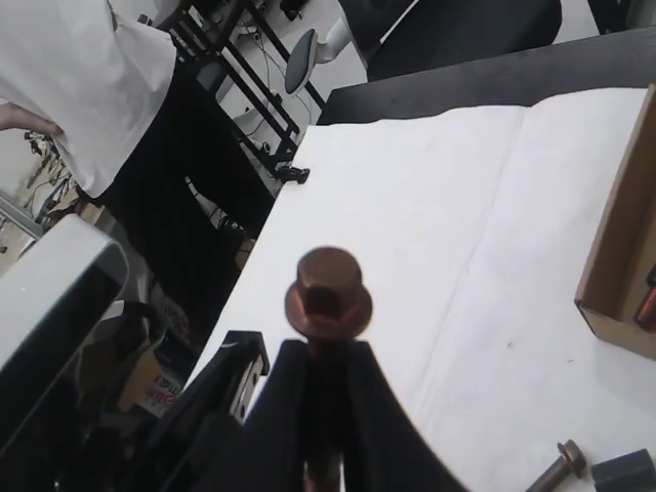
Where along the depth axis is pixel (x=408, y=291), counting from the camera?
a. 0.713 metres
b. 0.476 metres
b.
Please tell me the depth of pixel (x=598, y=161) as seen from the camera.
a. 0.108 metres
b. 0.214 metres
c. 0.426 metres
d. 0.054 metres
c.
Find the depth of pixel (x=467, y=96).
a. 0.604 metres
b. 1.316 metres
a.
